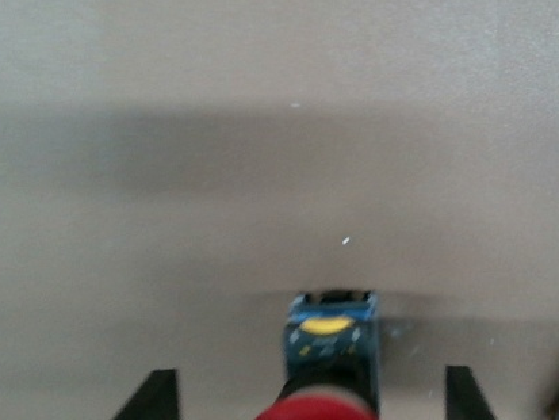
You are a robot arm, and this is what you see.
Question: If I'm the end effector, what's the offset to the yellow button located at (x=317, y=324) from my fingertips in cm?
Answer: right: 0.1, then up: 2.1, then back: 0.3

